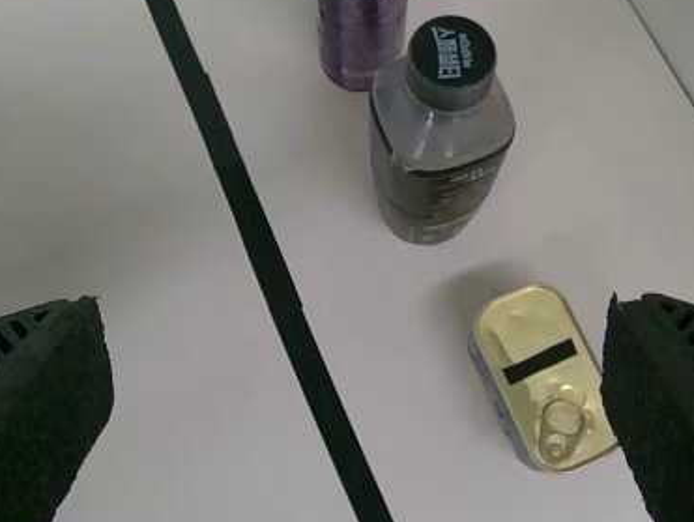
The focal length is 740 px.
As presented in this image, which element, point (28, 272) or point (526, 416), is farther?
point (28, 272)

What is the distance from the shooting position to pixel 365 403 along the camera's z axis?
0.435 m

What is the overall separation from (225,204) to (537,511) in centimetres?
26.7

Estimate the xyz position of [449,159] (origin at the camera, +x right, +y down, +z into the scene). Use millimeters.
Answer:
(50, -49, 352)

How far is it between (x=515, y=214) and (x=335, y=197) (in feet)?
0.382

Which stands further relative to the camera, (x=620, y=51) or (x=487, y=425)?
(x=620, y=51)

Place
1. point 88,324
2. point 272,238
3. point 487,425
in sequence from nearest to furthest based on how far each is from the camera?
point 88,324 → point 487,425 → point 272,238

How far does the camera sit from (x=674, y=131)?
1.591 ft

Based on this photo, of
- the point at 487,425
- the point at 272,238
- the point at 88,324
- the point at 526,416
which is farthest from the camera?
the point at 272,238

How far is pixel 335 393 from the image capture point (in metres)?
0.437

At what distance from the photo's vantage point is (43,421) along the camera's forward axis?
94mm

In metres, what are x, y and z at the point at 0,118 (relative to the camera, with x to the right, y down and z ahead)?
(-0.227, -0.094, 0.503)

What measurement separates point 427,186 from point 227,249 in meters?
0.153

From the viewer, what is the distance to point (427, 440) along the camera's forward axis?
426 millimetres

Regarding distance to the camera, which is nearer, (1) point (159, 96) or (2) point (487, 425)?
(2) point (487, 425)

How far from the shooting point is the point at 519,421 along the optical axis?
385 mm

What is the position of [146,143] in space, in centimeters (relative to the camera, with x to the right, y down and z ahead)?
(-13.0, -7.7, 49.4)

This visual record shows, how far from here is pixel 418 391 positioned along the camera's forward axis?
0.436m

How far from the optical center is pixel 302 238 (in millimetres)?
469

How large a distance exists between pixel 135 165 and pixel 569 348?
29.6 centimetres

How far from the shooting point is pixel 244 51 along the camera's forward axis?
51.5 cm

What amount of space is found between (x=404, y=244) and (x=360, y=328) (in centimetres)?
6.1

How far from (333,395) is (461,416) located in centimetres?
7.6
